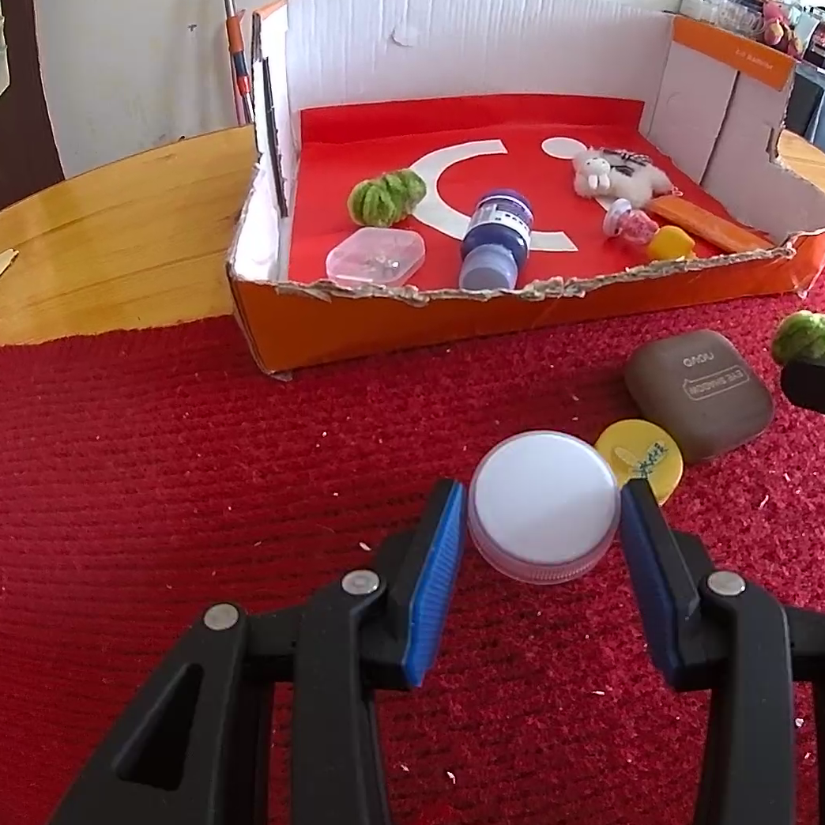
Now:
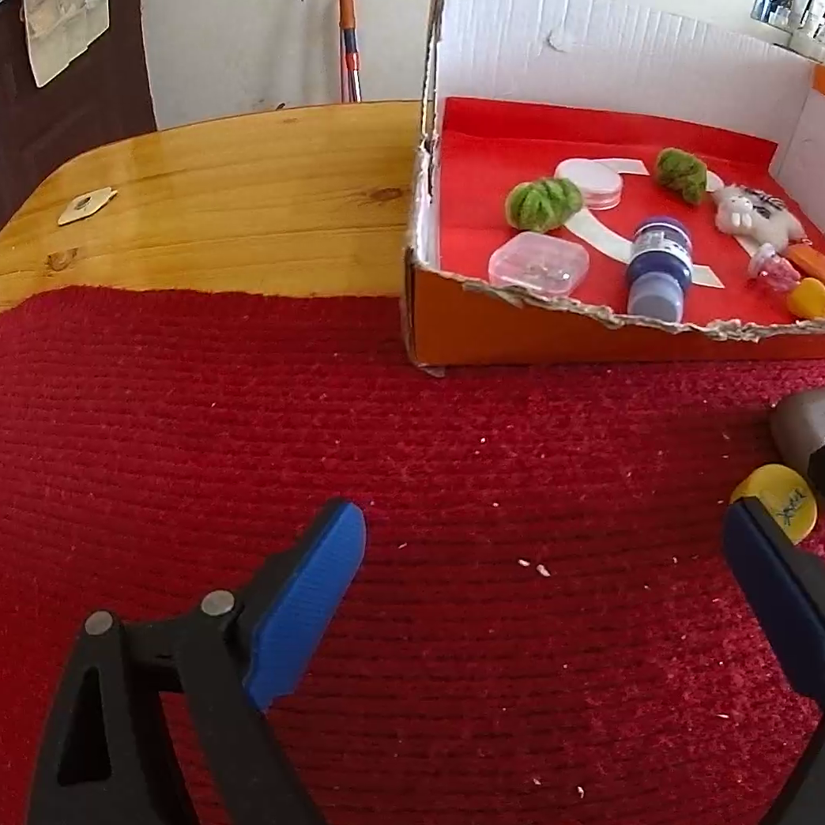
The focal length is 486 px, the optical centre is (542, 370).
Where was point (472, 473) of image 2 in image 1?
[315, 468]
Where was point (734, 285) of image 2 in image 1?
[591, 247]
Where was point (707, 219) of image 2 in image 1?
[566, 186]
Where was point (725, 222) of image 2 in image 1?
[583, 186]
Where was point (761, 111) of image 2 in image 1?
[622, 72]
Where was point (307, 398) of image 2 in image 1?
[173, 419]
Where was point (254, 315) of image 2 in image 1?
[129, 350]
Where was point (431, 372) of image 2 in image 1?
[279, 378]
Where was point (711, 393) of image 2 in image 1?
[559, 357]
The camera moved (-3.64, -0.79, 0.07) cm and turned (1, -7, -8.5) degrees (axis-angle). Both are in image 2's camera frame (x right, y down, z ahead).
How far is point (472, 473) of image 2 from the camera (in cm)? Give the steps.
In image 1: (315, 468)
Lens distortion: too large to triangulate
Depth ≈ 14.5 cm
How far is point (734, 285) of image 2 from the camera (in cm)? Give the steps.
In image 1: (591, 247)
Lens distortion: too large to triangulate
Depth ≈ 22.6 cm
